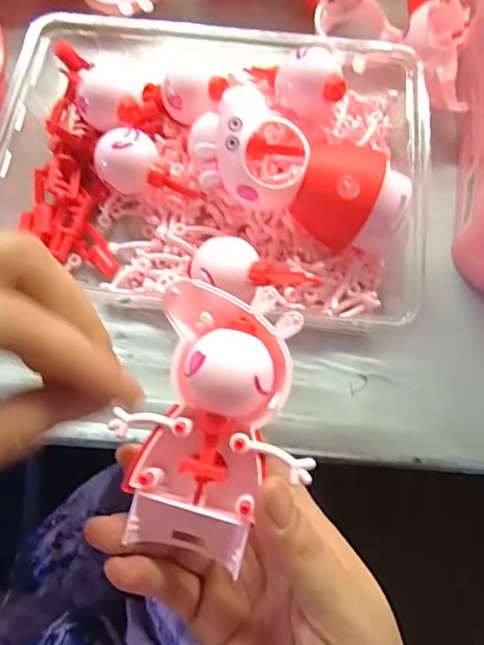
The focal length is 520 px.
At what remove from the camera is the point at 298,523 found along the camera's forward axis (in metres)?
0.19

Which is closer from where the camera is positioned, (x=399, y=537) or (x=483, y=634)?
(x=483, y=634)

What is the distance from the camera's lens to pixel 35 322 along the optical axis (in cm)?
13.8

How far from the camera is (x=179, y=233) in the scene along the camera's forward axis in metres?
0.28

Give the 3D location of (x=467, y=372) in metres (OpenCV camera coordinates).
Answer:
(0.118, 0.026, 0.275)

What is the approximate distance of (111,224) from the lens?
0.972ft

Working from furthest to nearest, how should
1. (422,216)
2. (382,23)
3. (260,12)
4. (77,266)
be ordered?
(260,12), (382,23), (77,266), (422,216)

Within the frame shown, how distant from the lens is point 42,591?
443mm

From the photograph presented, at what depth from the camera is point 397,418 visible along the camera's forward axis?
0.27 meters

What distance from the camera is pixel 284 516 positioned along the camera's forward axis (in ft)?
0.59

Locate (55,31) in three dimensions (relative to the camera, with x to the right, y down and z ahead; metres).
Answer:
(-0.107, -0.167, 0.292)

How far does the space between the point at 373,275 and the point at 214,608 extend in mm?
173

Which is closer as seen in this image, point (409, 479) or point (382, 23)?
point (382, 23)

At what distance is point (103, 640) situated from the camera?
14.89 inches

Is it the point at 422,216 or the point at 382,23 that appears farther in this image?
the point at 382,23

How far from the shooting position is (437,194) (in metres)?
0.31

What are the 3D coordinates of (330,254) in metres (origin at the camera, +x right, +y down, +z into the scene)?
(0.046, -0.036, 0.273)

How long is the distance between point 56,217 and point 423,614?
2.606 feet

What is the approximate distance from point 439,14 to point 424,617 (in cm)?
79.5

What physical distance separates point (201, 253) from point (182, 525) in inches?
4.83

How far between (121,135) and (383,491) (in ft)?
2.53

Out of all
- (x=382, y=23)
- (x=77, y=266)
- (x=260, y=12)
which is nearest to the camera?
(x=77, y=266)

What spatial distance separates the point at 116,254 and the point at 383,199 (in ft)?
0.48
